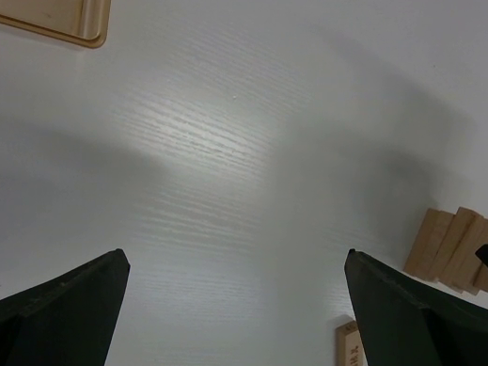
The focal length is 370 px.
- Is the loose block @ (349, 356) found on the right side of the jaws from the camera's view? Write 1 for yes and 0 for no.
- 1
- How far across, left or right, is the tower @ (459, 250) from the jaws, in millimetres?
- Right: 210 mm
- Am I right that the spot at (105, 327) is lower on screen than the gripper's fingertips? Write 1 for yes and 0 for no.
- 1
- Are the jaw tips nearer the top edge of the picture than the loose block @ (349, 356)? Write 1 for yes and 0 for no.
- 1
